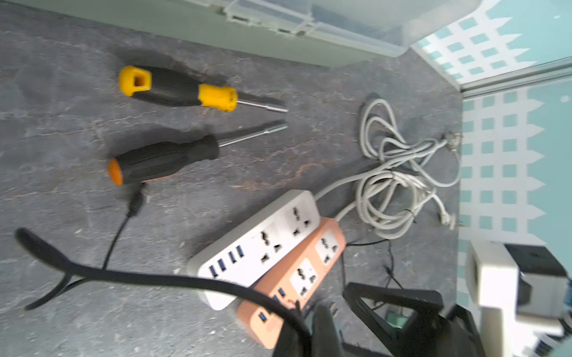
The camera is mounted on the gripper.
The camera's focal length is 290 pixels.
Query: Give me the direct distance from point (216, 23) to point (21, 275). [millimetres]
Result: roughly 236 millimeters
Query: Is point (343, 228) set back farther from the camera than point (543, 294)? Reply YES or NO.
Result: YES
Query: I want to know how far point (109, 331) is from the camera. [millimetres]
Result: I'd estimate 270 millimeters.
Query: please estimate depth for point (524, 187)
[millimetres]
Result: 650 millimeters.
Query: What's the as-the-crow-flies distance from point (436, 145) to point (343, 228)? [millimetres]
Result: My estimate is 240 millimeters.
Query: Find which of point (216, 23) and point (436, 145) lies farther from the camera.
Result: point (436, 145)
